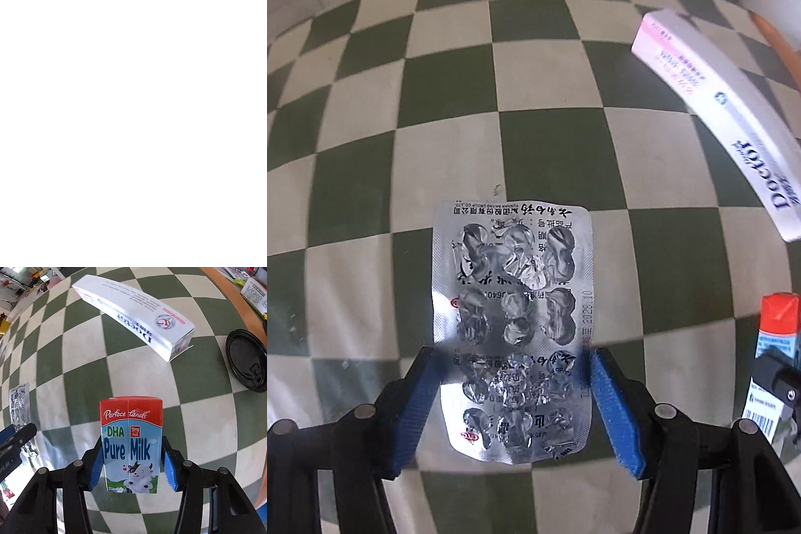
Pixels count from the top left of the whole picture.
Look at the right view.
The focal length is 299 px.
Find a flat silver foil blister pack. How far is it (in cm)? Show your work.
Position in the image: (515, 304)
Edges: (433, 332), (591, 332)
Size in pixels = 591 - 433 = 158 px
Actual size: about 6.9 cm
Depth = focal length * actual size / size in pixels = 299 * 6.9 / 158 = 13.1 cm
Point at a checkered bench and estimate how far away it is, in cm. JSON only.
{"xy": [355, 186], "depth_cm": 20.5}
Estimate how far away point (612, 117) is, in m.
0.203
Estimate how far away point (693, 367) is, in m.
0.180
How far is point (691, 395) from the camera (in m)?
0.177
